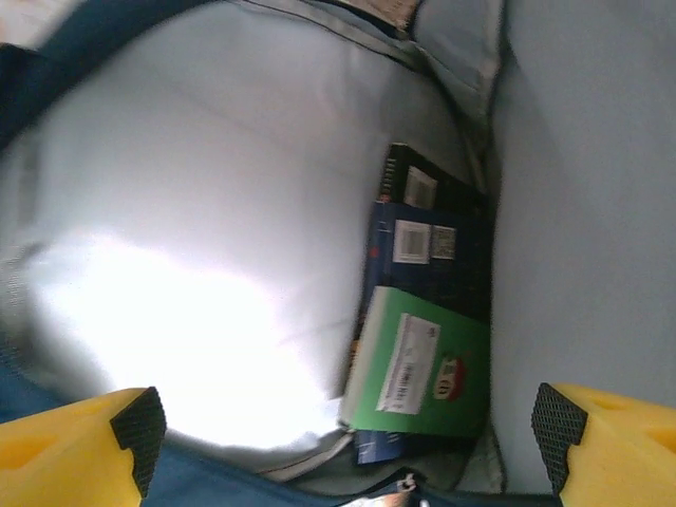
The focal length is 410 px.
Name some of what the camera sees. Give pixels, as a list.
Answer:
- green book [428, 364]

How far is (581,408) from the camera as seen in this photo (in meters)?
0.076

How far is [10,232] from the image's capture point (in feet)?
0.616

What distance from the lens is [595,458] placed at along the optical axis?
0.239 feet

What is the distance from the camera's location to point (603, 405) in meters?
0.078

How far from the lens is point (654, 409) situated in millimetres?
75

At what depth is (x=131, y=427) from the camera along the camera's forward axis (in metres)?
0.082

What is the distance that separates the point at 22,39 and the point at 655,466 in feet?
0.973

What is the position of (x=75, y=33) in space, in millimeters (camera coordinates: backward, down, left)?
(-183, -99, 120)

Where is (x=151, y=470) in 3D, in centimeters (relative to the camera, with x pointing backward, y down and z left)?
(-9.0, 4.8, 4.2)

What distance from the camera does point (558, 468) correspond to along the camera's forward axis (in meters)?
0.085

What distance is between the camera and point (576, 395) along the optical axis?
0.266 feet
